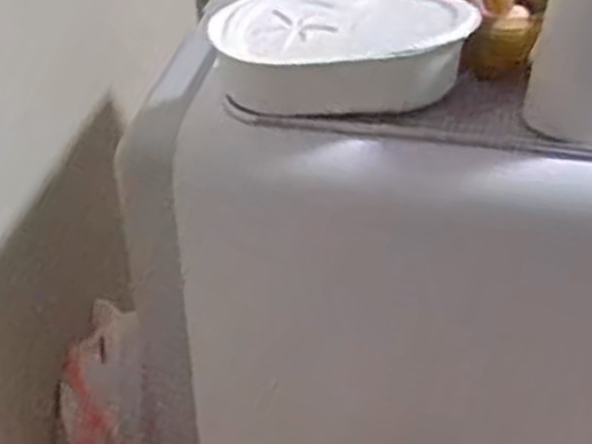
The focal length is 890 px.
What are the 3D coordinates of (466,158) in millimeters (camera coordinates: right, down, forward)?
(86, -32, 469)

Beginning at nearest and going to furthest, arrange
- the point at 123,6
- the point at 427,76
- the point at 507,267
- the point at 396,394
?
the point at 427,76
the point at 507,267
the point at 396,394
the point at 123,6

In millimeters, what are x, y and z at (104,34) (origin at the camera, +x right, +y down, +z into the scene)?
(-216, -211, 1003)

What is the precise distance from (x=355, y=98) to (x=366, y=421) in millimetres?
241

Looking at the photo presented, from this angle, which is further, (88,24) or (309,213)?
(88,24)

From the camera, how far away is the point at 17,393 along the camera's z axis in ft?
2.458

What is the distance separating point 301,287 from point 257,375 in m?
0.086

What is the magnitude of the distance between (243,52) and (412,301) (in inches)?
7.28

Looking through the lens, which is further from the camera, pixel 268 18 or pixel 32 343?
pixel 32 343

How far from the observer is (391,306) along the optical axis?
548mm

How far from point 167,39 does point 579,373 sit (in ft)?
2.049

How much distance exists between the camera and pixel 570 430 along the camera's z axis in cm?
58.3

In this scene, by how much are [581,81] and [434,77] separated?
85 millimetres

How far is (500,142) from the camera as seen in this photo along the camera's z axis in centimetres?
47.0

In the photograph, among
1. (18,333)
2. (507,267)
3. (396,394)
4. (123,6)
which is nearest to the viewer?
(507,267)

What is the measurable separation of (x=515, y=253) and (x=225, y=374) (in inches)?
8.25

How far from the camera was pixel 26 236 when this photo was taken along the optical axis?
0.742 meters

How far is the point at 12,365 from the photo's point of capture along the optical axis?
750mm

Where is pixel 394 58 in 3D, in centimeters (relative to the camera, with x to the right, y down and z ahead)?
(4.8, -8.0, 45.4)

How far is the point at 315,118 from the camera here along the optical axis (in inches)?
18.90

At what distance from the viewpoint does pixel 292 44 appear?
476 millimetres

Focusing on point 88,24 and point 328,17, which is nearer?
point 328,17

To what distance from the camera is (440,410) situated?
1.950 feet
